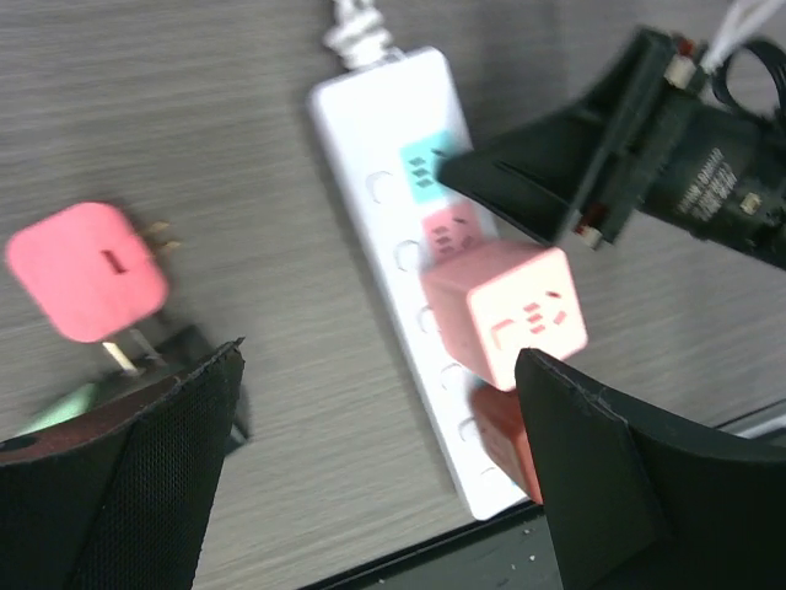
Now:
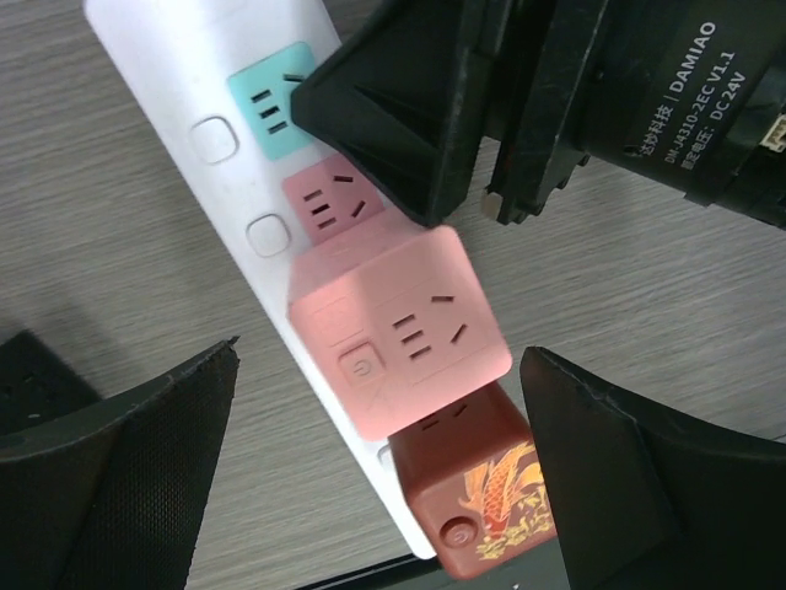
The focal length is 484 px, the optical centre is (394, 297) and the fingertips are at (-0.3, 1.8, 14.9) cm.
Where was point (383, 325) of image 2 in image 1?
[518, 309]
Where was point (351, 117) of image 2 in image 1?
[495, 180]
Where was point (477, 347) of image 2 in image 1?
[570, 327]
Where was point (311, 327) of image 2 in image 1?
[478, 309]
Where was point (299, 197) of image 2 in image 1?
[430, 230]
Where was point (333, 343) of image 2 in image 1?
[489, 320]
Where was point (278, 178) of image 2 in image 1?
[419, 217]
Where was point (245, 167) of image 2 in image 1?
[399, 207]
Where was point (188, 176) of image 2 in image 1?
[363, 209]
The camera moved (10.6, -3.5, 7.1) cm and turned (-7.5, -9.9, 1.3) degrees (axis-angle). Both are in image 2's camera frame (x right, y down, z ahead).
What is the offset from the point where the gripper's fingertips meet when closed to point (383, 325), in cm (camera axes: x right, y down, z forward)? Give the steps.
Same point in image 1: (518, 309)
Lens distortion: small
Without the rotation = (518, 309) rotated by (7.5, 9.9, -1.3) degrees = (613, 240)
Disparity in x = 613 - 383 = 230 px
Pixels from centre = 613 - 394 = 219 px
Depth = (focal length * move right - pixels from centre * move ahead) / disparity = (484 * 10.6 - 219 * 7.1) / 230 = (5130.4 - 1554.9) / 230 = 3575.5 / 230 = 15.5 cm
Right of the camera = (x - centre x) * depth / focal length = (383 - 394) * 15.5 / 484 = -0.4 cm
Down from the camera = (y - centre y) * depth / focal length = (325 - 297) * 15.5 / 484 = 0.9 cm
Offset = (right, down, depth) - fingertips = (-0.4, 0.9, 15.5) - (-0.3, 1.8, 14.9) = (-0.1, -0.9, 0.6) cm
Between the fingers? maybe
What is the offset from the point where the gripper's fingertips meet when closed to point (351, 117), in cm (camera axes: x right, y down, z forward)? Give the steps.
Same point in image 1: (495, 180)
Lens distortion: small
Without the rotation = (495, 180) rotated by (7.5, 9.9, -1.3) degrees = (589, 98)
Disparity in x = 589 - 351 = 238 px
Pixels from centre = 589 - 394 = 195 px
Depth = (focal length * move right - pixels from centre * move ahead) / disparity = (484 * 10.6 - 195 * 7.1) / 238 = (5130.4 - 1384.5) / 238 = 3745.9 / 238 = 15.7 cm
Right of the camera = (x - centre x) * depth / focal length = (351 - 394) * 15.7 / 484 = -1.4 cm
Down from the camera = (y - centre y) * depth / focal length = (117 - 297) * 15.7 / 484 = -5.8 cm
Offset = (right, down, depth) - fingertips = (-1.4, -5.8, 15.7) - (-0.3, 1.8, 14.9) = (-1.1, -7.6, 0.8) cm
Between the fingers? no
